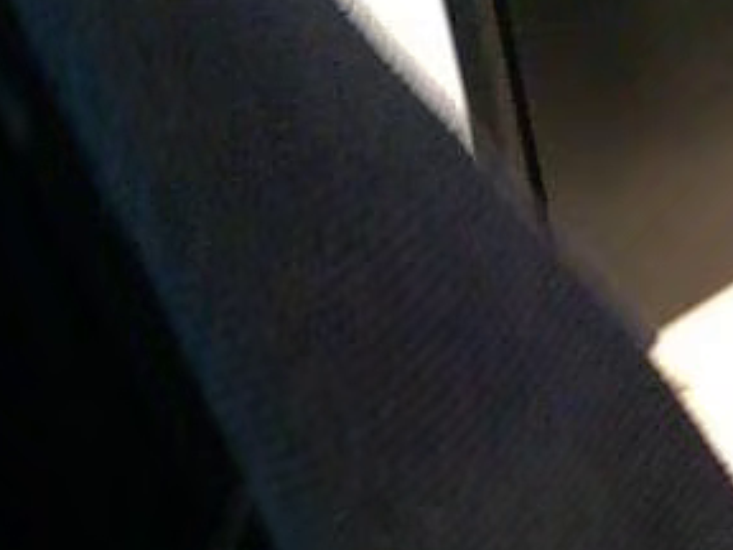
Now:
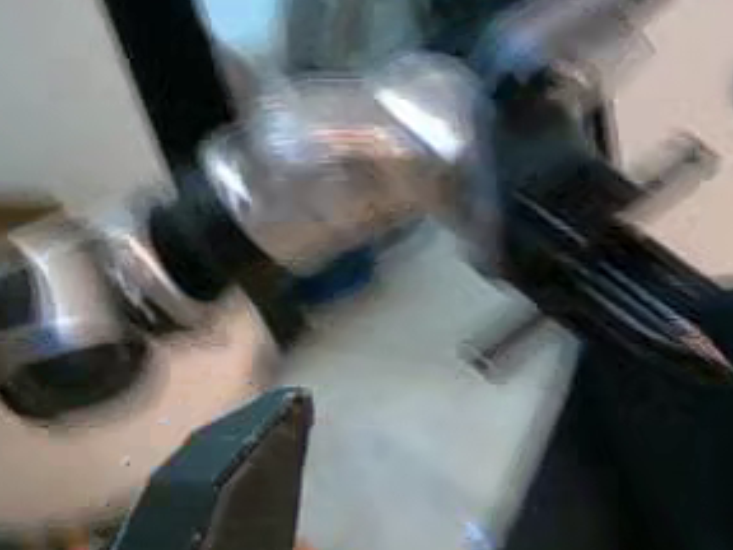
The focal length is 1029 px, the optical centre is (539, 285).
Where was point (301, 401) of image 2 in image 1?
on the gripper
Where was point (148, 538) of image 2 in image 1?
on the gripper
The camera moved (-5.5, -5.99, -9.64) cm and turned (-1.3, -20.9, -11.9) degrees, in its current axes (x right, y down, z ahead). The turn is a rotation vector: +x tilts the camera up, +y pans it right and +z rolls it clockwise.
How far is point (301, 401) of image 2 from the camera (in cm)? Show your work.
In image 1: it moves with the camera, so can't triangulate
Depth ~ 11.0 cm
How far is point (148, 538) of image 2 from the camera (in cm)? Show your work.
In image 1: it moves with the camera, so can't triangulate
Depth ~ 8.1 cm
